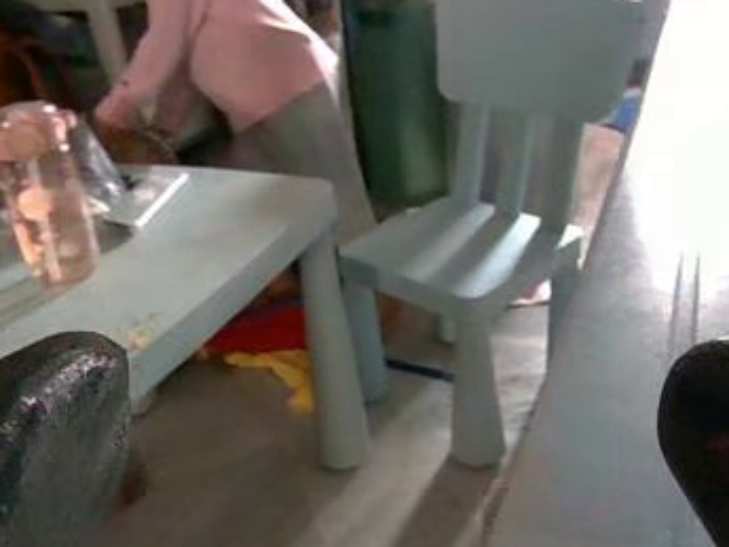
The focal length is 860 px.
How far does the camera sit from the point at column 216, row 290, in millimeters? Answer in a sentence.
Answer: Looking through the camera, the point at column 216, row 290 is about 843 mm away.
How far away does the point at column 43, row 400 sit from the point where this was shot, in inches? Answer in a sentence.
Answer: Seen from the camera, the point at column 43, row 400 lies at a depth of 3.0 in.
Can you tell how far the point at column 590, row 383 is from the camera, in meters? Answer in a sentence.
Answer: Seen from the camera, the point at column 590, row 383 lies at a depth of 0.241 m.
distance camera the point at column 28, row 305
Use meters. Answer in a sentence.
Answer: Measured from the camera, the point at column 28, row 305 is 0.854 m away.
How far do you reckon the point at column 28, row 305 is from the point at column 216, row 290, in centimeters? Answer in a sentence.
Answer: The straight-line distance between the point at column 28, row 305 and the point at column 216, row 290 is 19.2 cm.
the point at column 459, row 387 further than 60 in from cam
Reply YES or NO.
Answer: NO
